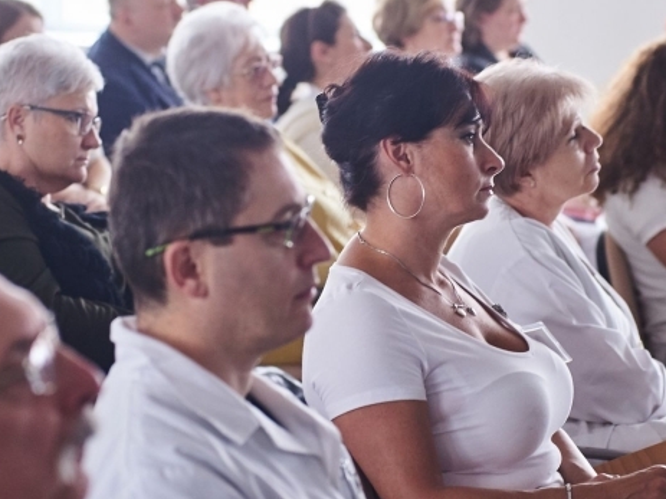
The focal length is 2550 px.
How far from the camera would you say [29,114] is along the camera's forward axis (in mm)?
5298

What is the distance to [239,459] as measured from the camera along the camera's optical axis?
246 cm

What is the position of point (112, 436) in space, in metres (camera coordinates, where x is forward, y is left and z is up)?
(2.39, 0.21, -0.18)

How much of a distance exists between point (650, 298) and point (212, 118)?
4.30 metres

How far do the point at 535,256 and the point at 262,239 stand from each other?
219 centimetres

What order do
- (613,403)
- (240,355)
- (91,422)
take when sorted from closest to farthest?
(91,422) < (240,355) < (613,403)

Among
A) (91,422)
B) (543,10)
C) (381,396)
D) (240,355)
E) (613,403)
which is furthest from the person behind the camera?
(543,10)

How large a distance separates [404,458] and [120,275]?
667 mm

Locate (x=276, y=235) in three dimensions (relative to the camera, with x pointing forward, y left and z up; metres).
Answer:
(2.67, 0.06, 0.02)

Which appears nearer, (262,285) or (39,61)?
(262,285)

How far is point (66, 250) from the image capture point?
197 inches

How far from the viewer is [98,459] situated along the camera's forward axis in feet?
7.83

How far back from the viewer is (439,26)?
10.2 meters

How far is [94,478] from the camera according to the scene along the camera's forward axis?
236 cm

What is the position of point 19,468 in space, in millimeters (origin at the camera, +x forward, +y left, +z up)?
(1727, 212, -148)

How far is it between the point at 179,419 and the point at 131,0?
688cm

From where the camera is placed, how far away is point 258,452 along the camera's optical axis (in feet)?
8.29

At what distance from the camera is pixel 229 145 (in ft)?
8.61

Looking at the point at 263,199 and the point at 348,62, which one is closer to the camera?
the point at 263,199

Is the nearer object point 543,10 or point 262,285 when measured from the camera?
point 262,285

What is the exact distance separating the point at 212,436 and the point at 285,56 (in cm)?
737

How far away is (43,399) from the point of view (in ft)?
5.75

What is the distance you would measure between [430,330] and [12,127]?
183 centimetres
